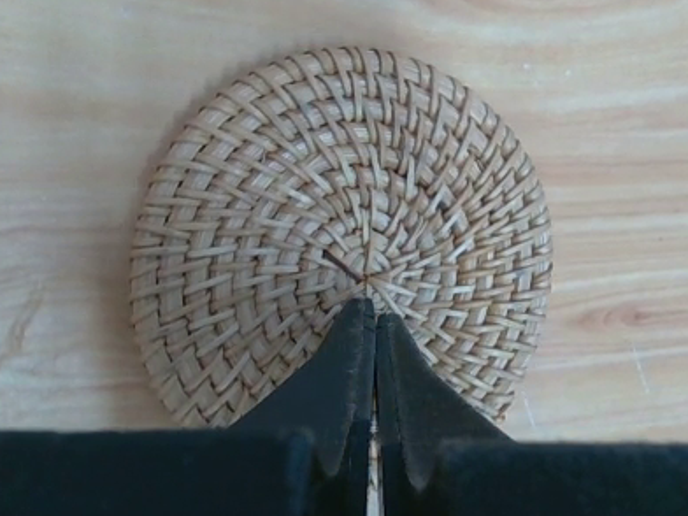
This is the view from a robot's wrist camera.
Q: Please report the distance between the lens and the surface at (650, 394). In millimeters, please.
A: approx. 184 mm
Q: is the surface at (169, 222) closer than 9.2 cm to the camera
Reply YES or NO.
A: NO
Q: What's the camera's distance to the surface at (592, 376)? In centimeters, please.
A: approx. 17.9 cm
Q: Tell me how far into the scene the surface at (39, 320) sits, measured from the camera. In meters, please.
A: approx. 0.139 m
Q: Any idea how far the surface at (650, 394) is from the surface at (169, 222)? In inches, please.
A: approx. 5.3 in
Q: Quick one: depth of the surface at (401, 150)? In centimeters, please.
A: approx. 15.1 cm
